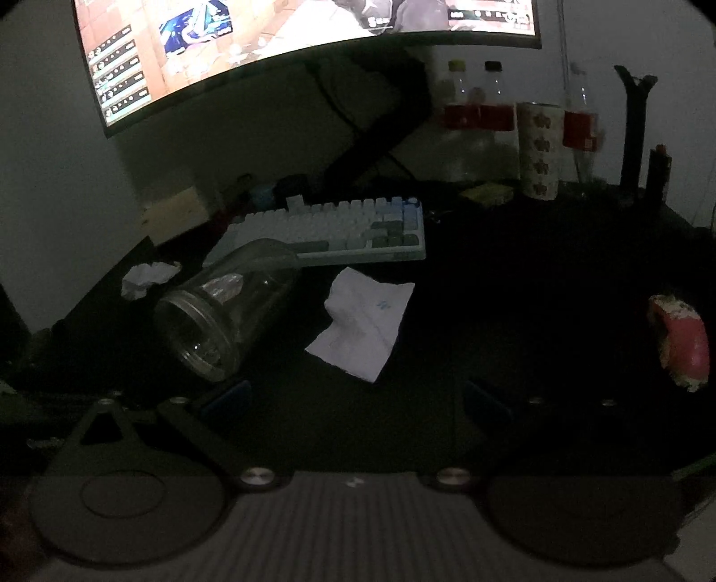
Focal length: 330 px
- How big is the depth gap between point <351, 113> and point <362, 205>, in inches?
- 3.0in
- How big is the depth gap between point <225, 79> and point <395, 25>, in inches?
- 2.0in
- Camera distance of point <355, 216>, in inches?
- 18.2in
